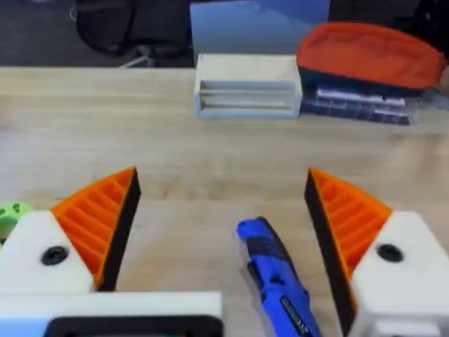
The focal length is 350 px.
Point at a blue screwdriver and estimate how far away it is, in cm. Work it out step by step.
Location: (277, 283)
Edges: (259, 289), (295, 272)
Apparent span = sqrt((295 - 259)**2 + (289 - 272)**2) = 40 px
Actual span ~ 4.6 cm
Depth = focal length * actual span / apparent span = 350 * 4.6 / 40 = 40.2 cm
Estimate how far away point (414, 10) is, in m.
2.58
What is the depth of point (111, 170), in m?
0.55
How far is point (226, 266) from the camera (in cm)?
45.4
